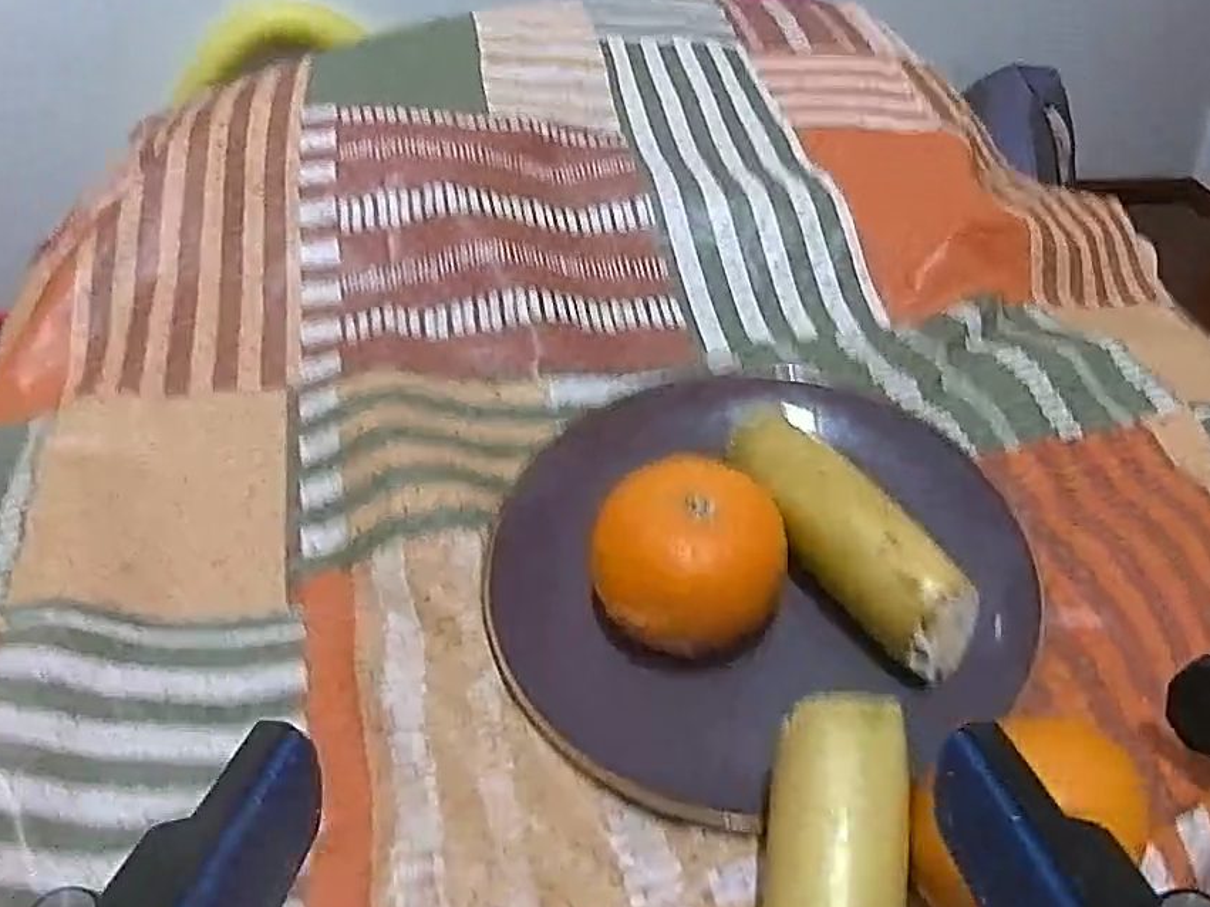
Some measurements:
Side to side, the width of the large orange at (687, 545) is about 6.2 cm.
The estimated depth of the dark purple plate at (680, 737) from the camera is 25.7 cm.
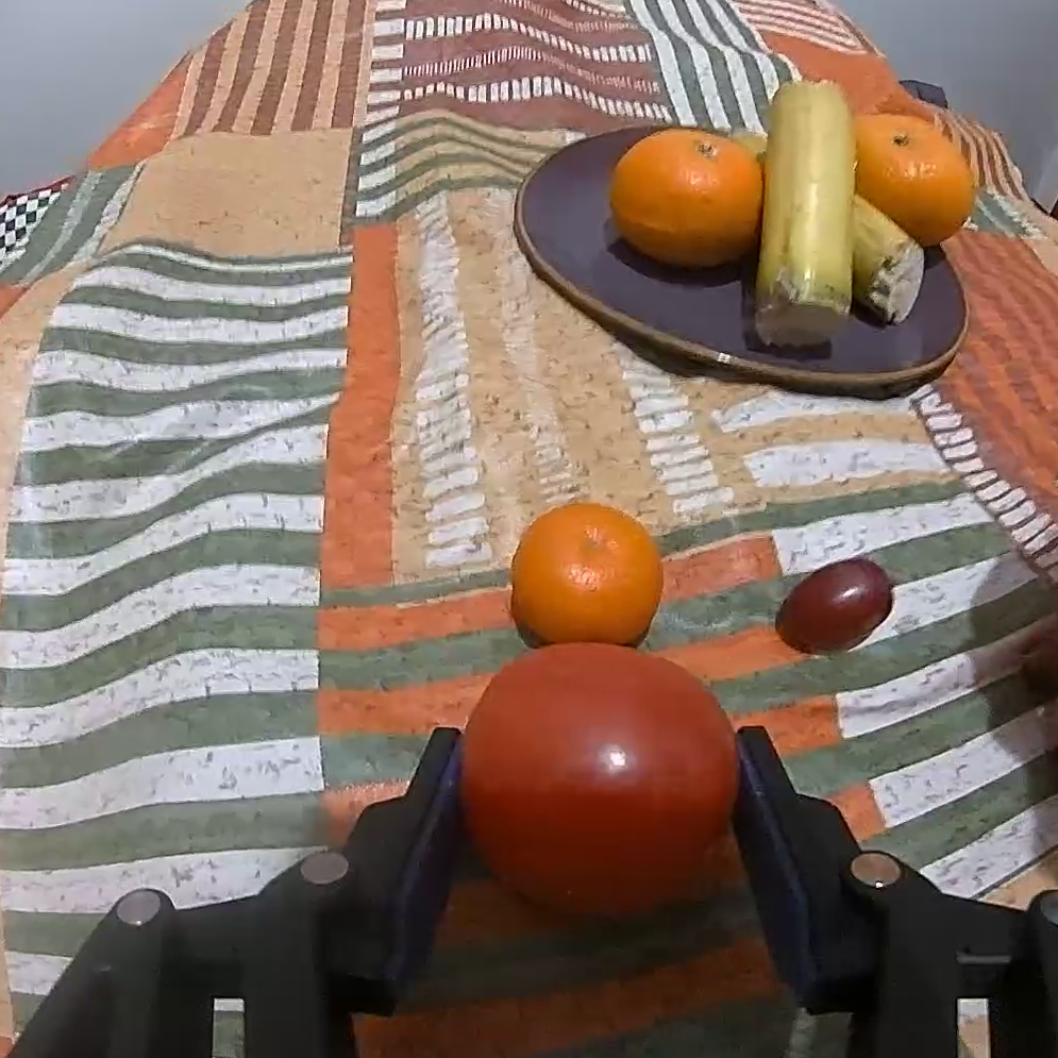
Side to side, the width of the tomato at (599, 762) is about 4.4 cm.
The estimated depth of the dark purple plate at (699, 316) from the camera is 22.1 cm.
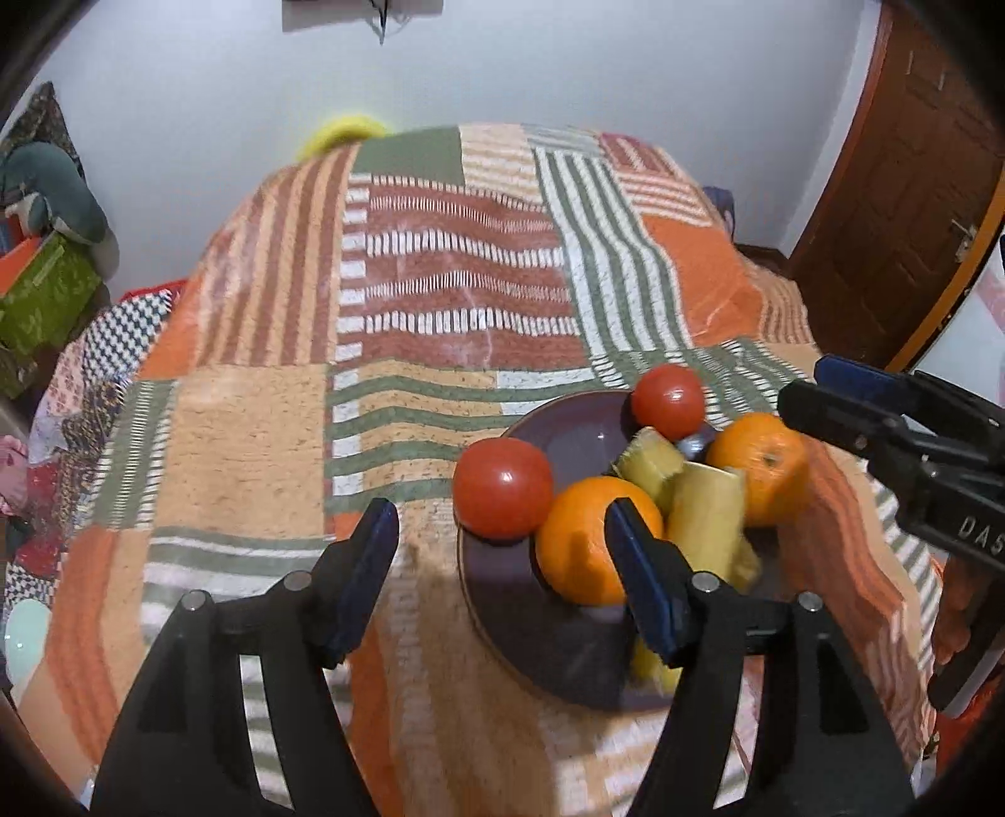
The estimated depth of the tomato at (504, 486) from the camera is 16.0 cm.
